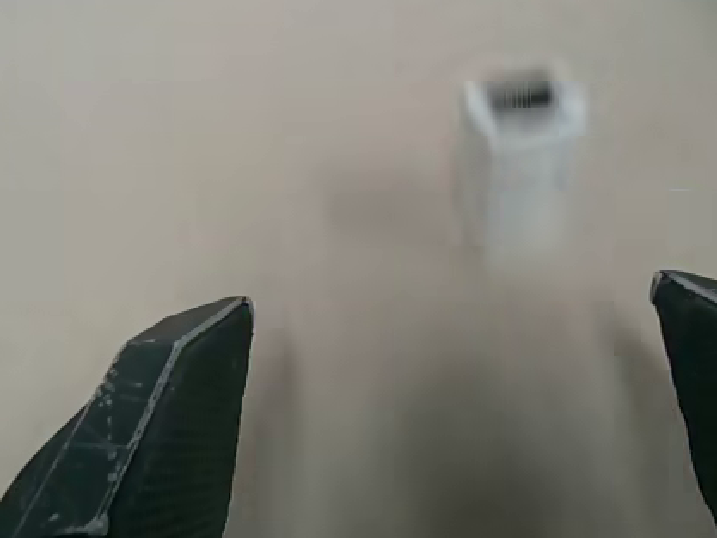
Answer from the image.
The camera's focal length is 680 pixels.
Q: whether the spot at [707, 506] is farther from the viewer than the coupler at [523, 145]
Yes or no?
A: No.
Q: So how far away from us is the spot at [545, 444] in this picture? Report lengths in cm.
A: About 10.2 centimeters.
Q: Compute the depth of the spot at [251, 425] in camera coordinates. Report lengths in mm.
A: About 110 millimeters.
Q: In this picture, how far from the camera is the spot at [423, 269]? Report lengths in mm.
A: About 131 millimeters.
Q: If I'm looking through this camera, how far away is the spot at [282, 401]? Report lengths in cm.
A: About 11.3 centimeters.
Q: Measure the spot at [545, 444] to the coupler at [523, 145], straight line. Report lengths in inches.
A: About 2.0 inches.
